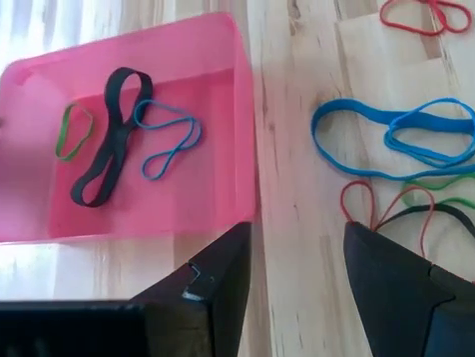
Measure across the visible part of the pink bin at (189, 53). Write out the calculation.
True span ≈ 18.9 cm
Edge pixels: (106, 39), (114, 237)
Span in pixels = √((114 − 106)² + (237 − 39)²) = 198 px
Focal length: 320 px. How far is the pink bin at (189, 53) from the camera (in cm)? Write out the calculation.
Distance from the camera = focal length × true span ÷ span in pixels = 320 × 18.9 ÷ 198 = 30.5 cm
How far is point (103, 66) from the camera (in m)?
0.330
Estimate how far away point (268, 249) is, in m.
0.280
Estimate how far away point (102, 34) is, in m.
0.398
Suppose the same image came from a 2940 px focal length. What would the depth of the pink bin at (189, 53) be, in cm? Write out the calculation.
Distance from the camera = focal length × true span ÷ span in pixels = 2940 × 18.9 ÷ 198 = 280.6 cm
